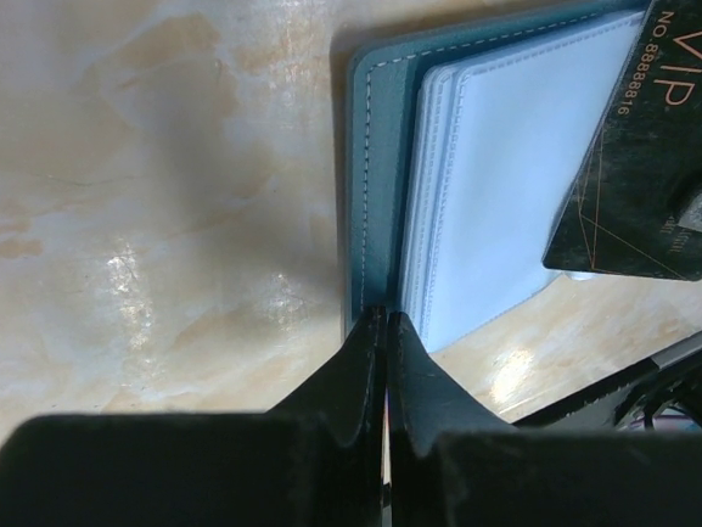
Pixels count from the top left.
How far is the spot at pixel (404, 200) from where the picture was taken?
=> about 0.120 m
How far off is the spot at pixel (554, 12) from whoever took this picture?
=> about 0.104 m
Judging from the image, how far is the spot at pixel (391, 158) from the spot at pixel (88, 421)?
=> about 0.086 m
